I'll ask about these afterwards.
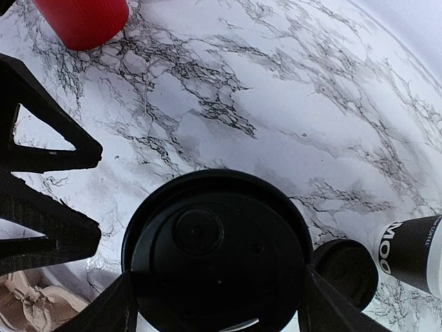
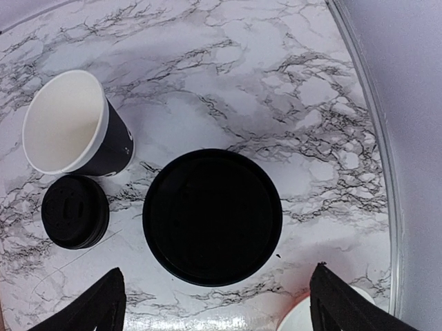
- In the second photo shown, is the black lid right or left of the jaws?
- left
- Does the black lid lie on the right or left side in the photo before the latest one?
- right
